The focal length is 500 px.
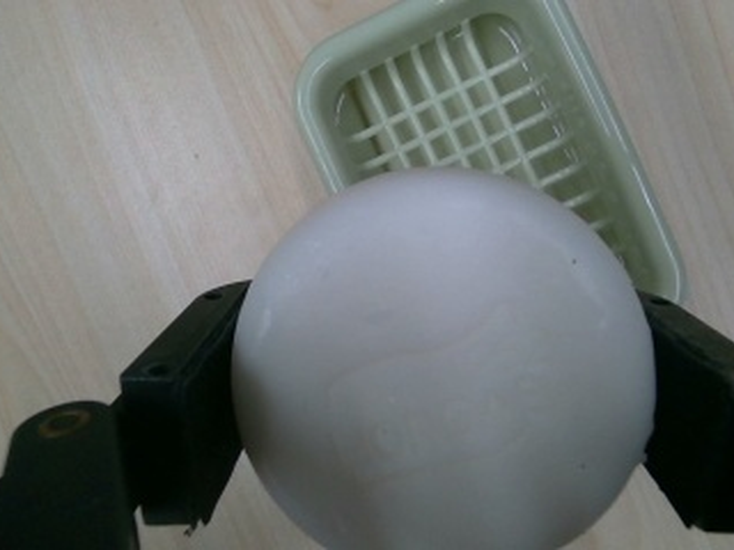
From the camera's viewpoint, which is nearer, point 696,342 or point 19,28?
point 696,342

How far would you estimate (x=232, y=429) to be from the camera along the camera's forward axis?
0.271 ft

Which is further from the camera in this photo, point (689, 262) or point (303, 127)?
point (689, 262)

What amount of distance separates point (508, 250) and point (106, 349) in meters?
0.173

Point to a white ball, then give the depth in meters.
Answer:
[443,354], 0.068 meters

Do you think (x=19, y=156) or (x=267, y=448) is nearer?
(x=267, y=448)

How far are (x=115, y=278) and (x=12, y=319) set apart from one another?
0.147 ft

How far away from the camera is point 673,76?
16.8 centimetres

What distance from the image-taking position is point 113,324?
19.0 centimetres

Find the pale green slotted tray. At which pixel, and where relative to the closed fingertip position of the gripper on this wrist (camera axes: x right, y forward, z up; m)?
(489, 104), offset (0.029, 0.049, 0.062)

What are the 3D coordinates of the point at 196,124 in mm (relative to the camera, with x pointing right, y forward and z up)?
(-62, 183, 55)

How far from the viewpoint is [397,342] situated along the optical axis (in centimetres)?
6.8

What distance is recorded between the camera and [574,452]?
2.72 inches

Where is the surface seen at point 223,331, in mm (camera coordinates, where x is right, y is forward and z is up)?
(-23, 81, -9)

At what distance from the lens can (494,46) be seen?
0.159 metres

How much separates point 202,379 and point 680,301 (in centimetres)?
13.6

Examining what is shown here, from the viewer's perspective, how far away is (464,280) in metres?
0.068

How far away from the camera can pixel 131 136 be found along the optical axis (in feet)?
0.608

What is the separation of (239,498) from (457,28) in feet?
0.597
